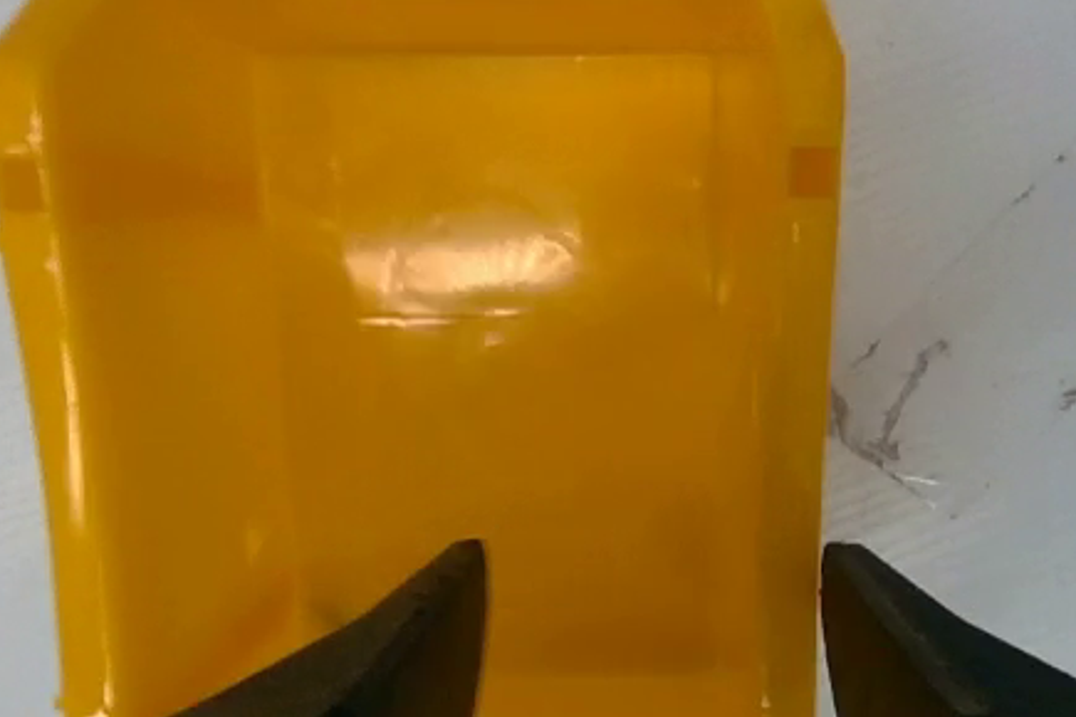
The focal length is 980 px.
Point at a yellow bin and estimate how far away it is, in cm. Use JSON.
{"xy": [414, 201], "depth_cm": 18.7}
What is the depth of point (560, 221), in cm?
18.9
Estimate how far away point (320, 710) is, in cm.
8.3
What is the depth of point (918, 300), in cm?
21.1
